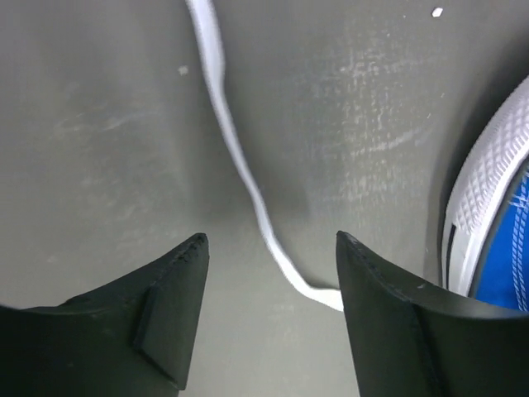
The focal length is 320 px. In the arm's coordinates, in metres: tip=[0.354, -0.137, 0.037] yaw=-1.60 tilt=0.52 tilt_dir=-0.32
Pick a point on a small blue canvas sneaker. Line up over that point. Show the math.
Small blue canvas sneaker: pixel (485, 233)
Going straight down, the gripper lands at: (265, 223)
Offset right in the image ≈ 0.104 m
Offset up in the image ≈ -0.001 m
Image right, in the arm's axes = (cos(yaw), sin(yaw)) = (cos(-1.60), sin(-1.60)) = (-0.029, -1.000)
Image up, in the arm's axes = (-sin(yaw), cos(yaw)) = (1.000, -0.029)
Move = offset right × image right + offset up × image up = 0.104 × (-0.029, -1.000) + (-0.001) × (1.000, -0.029) = (-0.004, -0.104) m
New position = tip + move = (0.354, -0.137) + (-0.004, -0.104) = (0.350, -0.241) m
Distance to move = √((-0.004)² + (-0.104)²) = 0.104 m
Lined up before moving (within 0.02 m)? 0.104 ≥ 0.02, so no
